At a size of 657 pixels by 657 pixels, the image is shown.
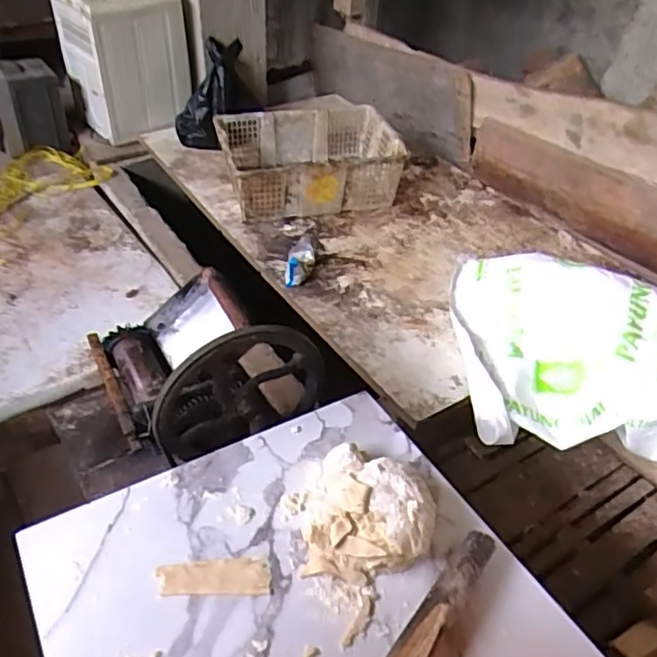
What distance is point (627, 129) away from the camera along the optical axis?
1.522 meters

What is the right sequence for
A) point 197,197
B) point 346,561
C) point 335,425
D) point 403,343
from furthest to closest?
point 197,197, point 403,343, point 335,425, point 346,561

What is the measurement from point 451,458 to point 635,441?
0.363 meters

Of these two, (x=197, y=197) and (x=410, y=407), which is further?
(x=197, y=197)

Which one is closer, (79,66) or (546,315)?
(546,315)

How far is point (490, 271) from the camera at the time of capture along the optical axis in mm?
1263

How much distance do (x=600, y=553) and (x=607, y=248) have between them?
82.0 cm

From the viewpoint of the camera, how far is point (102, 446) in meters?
1.073

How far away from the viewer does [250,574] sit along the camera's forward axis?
2.222 ft

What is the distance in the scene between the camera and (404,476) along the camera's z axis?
0.720 metres

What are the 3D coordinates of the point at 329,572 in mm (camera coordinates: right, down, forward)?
(1, 269, 682)

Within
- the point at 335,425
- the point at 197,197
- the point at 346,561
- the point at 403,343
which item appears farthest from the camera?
the point at 197,197

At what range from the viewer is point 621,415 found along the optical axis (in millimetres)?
1048

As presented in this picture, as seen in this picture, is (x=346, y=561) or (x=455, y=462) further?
(x=455, y=462)

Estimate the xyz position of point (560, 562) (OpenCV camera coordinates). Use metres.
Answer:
(0.415, 0.420, 1.122)

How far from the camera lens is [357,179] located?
160.1 cm

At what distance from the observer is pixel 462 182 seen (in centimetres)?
185.5

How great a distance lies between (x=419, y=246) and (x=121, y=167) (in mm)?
884

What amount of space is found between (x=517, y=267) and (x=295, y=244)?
1.678ft

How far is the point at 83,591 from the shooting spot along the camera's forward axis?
661 mm

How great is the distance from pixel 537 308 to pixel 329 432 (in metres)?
0.558

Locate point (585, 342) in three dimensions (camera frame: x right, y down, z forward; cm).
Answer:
(46.7, 2.6, 115.0)

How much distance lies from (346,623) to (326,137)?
4.779 feet
